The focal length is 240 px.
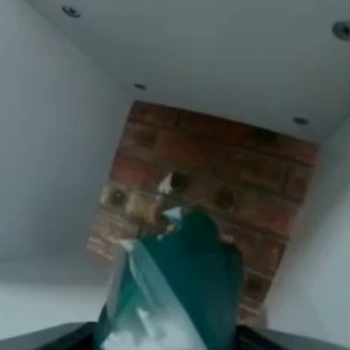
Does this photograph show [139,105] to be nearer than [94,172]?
No

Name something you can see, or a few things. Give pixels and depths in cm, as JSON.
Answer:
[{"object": "brick back wall", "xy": [204, 182], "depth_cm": 39.7}]

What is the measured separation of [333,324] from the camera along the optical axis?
0.349 feet

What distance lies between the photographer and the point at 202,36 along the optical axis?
158 millimetres

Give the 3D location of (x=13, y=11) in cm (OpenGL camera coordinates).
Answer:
(-12.2, 13.0, -14.4)

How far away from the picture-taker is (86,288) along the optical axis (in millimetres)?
231

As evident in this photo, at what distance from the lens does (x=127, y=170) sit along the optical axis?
1.435 ft

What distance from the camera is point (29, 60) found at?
0.172 m

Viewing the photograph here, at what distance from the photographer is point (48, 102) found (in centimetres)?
20.6

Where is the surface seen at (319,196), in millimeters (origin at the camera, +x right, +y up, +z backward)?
(150, -19, -224)

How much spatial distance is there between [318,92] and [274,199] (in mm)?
222

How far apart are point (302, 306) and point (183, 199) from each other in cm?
26.5

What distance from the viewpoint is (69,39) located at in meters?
0.201

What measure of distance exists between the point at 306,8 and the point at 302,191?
0.304m

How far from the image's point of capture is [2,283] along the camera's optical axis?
0.168 metres

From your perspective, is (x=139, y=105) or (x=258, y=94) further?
(x=139, y=105)

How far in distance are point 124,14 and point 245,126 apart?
0.284 m

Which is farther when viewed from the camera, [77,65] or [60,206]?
[60,206]
